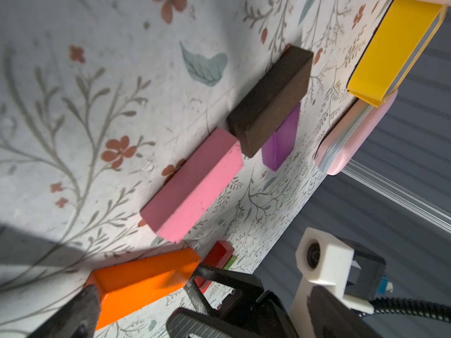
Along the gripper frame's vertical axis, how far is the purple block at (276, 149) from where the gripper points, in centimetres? It's 3.2 centimetres up.
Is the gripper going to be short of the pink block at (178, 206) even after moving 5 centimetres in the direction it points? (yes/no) no
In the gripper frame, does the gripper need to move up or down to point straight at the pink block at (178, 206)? You'd move up.
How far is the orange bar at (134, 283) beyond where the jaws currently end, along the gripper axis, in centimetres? Around 1.6 centimetres forward.
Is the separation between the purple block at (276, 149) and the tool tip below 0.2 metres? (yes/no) yes
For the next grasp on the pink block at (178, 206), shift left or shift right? Going by the photo, left.
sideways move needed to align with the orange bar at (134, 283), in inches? 1.5 inches to the left, more or less.
